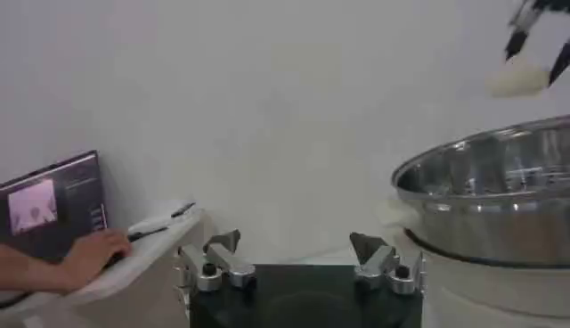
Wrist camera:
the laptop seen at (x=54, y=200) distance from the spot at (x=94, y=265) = 459 mm
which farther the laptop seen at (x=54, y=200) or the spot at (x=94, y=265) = the laptop seen at (x=54, y=200)
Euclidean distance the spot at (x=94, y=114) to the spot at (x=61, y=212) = 298 mm
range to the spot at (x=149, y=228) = 728 mm
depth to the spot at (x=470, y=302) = 336 mm
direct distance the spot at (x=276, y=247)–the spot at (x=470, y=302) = 523 mm
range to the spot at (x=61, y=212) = 836 mm
